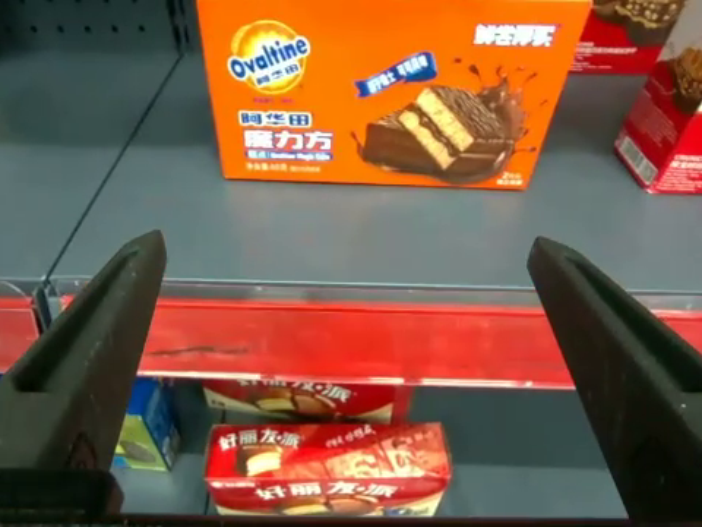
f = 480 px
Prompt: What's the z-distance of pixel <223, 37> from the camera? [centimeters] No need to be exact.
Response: 24 centimetres

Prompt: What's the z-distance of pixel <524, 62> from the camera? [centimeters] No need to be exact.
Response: 24 centimetres

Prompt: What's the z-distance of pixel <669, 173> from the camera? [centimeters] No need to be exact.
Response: 28 centimetres

